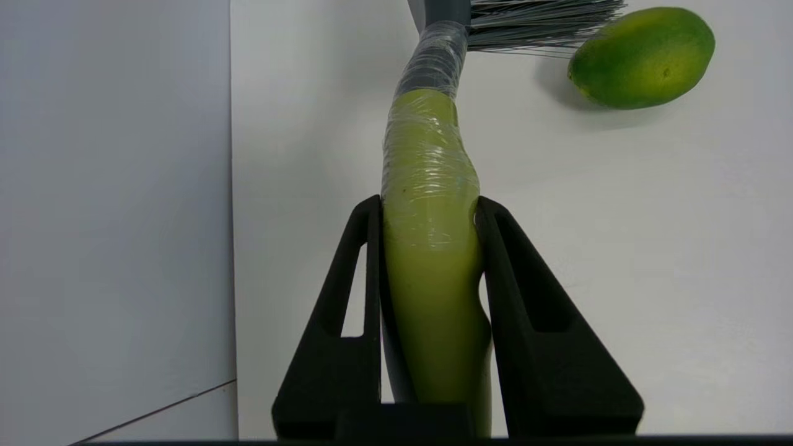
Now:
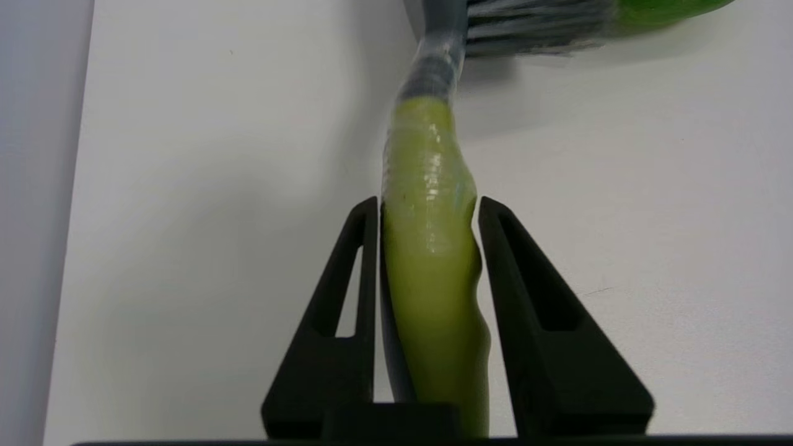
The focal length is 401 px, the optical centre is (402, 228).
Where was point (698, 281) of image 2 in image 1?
[639, 280]
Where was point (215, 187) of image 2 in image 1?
[329, 207]
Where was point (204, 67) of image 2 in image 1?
[316, 120]
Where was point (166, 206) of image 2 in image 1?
[298, 219]
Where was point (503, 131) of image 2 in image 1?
[521, 175]
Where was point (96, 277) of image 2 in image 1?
[258, 264]
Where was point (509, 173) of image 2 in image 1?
[524, 205]
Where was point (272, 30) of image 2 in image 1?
[361, 93]
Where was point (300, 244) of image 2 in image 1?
hidden
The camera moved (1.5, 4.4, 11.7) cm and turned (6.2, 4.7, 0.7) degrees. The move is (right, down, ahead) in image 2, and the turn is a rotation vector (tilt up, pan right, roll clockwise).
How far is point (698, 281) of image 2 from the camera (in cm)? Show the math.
In image 1: (639, 280)
Lens distortion: small
With the camera's turn undone = (639, 280) rotated by (-6.2, -4.7, -0.7) degrees = (601, 319)
Shift in x = 601 − 698 = -97 px
Pixels from centre = 601 − 402 = 199 px
Depth = (focal length × move right − pixels from centre × move ahead) ÷ shift = (401 × 1.5 − 199 × 11.7) ÷ (-97) = (601.5 − 2328.3) ÷ (-97) = -1726.8 ÷ (-97) = 17.8 cm
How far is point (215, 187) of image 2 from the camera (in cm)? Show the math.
In image 1: (329, 207)
Lens distortion: small
With the camera's turn undone = (329, 207) rotated by (-6.2, -4.7, -0.7) degrees = (294, 252)
Shift in x = 294 − 215 = 79 px
Pixels from centre = 294 − 402 = -108 px
Depth = (focal length × move right − pixels from centre × move ahead) ÷ shift = (401 × 1.5 − (-108) × 11.7) ÷ 79 = (601.5 − (-1263.6)) ÷ 79 = 1865.1 ÷ 79 = 23.6 cm
